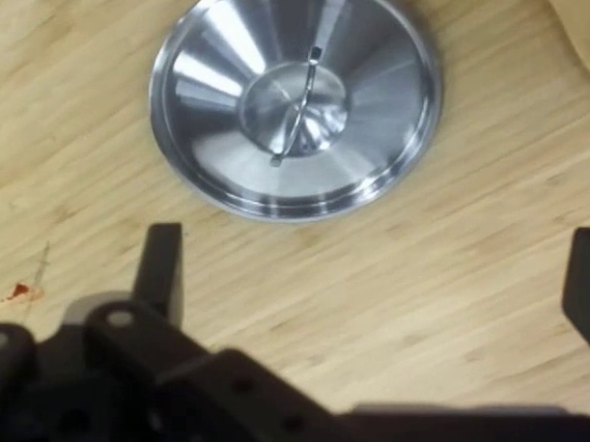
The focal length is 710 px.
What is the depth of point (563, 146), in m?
0.310
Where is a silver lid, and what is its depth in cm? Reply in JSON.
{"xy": [297, 72], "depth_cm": 28.1}
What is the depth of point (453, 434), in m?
0.092
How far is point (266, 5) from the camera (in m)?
0.266
